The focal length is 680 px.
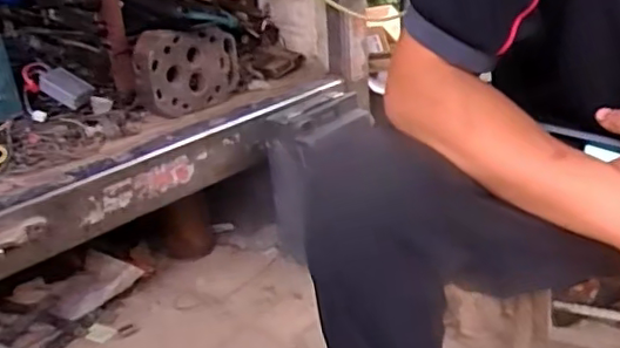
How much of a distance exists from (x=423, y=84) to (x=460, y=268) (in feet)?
0.548

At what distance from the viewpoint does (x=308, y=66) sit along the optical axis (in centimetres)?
145.7

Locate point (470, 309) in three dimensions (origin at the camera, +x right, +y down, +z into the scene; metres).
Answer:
(0.268, 0.227, 1.148)

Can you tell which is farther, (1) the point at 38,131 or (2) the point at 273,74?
(2) the point at 273,74

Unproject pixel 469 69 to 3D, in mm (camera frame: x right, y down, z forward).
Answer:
(145, -95, 619)

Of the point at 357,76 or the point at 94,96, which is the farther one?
the point at 357,76

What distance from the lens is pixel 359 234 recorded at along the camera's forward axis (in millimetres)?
608

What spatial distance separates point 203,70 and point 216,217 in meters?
0.308

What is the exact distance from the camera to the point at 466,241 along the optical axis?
0.577 meters

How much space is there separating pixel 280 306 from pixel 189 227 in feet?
0.948

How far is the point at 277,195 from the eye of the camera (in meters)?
1.278

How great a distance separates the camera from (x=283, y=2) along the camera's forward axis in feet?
4.789

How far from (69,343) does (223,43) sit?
23.69 inches

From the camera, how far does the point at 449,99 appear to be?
601mm

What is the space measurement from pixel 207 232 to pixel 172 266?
98 mm

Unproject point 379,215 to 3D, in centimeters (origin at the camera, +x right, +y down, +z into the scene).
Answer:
(6.3, 3.7, 61.3)

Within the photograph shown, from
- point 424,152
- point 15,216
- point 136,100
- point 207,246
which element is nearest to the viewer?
point 424,152

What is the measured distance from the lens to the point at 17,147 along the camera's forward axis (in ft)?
3.715

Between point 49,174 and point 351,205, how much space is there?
0.614 metres

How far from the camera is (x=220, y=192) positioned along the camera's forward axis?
4.561 ft

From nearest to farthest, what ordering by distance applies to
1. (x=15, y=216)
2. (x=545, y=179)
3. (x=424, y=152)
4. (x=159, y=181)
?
(x=545, y=179) < (x=424, y=152) < (x=15, y=216) < (x=159, y=181)

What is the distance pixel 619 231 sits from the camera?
54.3cm
